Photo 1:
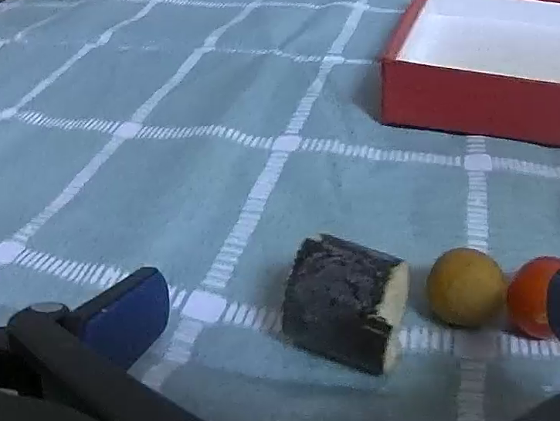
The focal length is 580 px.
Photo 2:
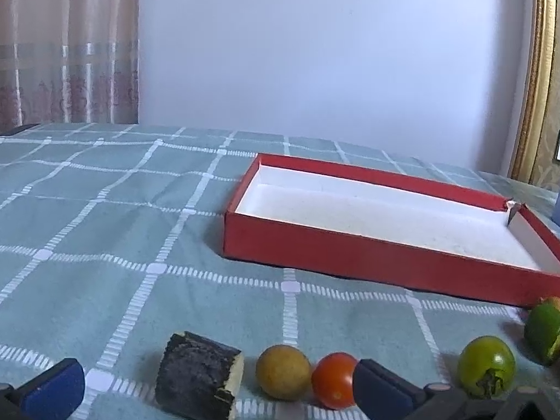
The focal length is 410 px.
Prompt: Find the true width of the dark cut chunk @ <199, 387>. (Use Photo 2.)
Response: 3.2 cm

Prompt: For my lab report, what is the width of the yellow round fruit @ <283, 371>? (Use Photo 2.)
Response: 2.5 cm

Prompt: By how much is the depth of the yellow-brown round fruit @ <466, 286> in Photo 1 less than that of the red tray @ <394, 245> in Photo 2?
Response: 8.2 cm

